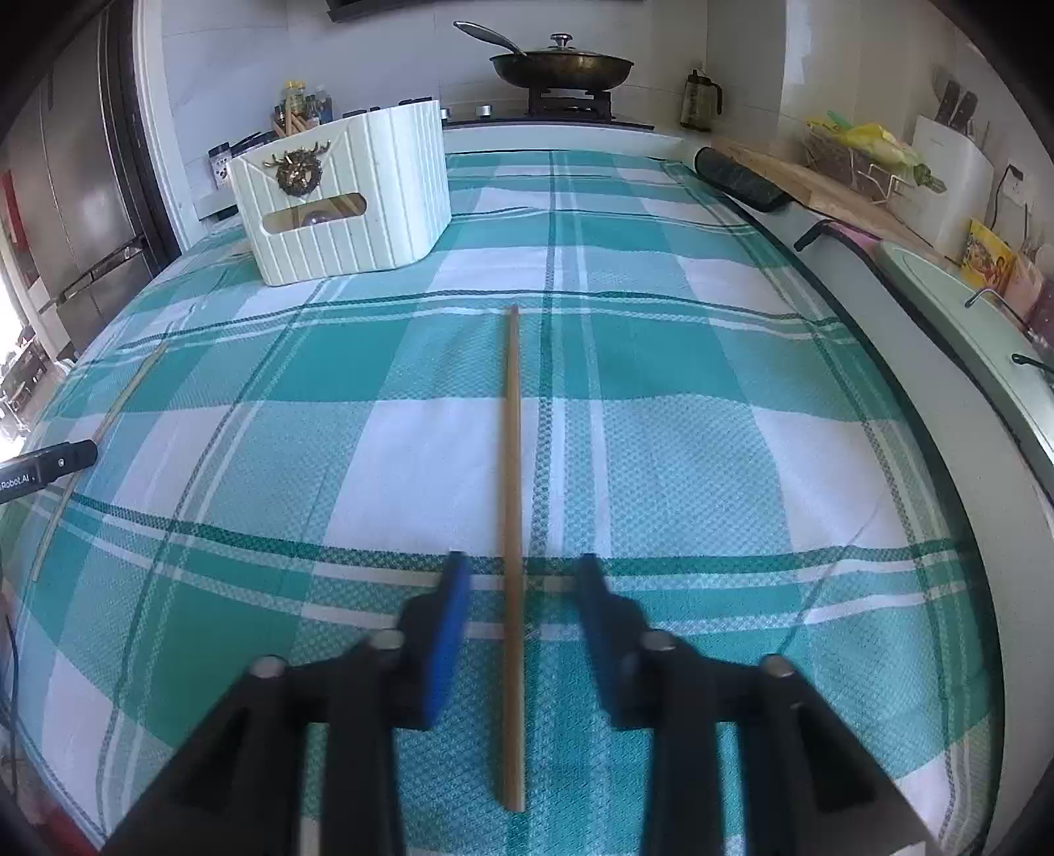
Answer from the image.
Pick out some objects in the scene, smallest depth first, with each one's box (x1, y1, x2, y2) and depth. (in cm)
- wooden chopstick: [503, 306, 526, 812], 8.6 cm
- white knife block: [231, 99, 451, 286], 20.6 cm

